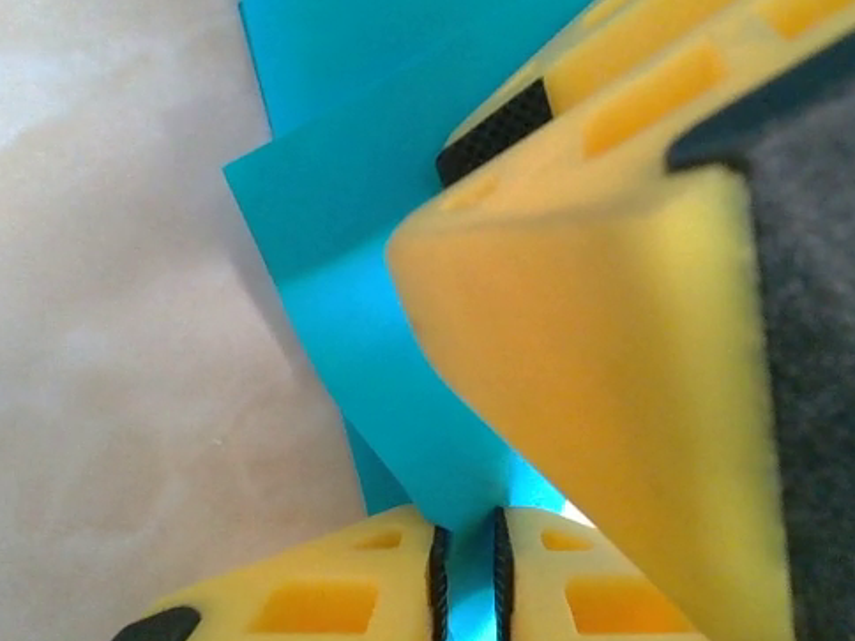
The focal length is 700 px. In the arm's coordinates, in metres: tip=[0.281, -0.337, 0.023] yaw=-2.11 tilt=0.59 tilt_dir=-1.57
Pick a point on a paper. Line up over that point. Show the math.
Paper: at (394, 52)
Spot straight below the gripper: (474, 538)
Gap right in the picture: about -0.008 m
Gap up in the picture: about 0.063 m
Picture right, in the arm's axes = (cos(yaw), sin(yaw)) = (cos(-2.11), sin(-2.11)) = (-0.513, -0.858)
Picture up, in the arm's axes = (-sin(yaw), cos(yaw)) = (0.858, -0.513)
Move = gap right * picture right + gap up * picture up = -0.008 * (-0.513, -0.858) + 0.063 * (0.858, -0.513) = (0.058, -0.025) m
Goal = tip + move = (0.281, -0.337) + (0.058, -0.025) = (0.339, -0.362) m
Length of the move = sqrt(0.058^2 + (-0.025)^2) = 0.063 m
Lined up to begin with (within 0.02 m)? 0.063 >= 0.02, so no
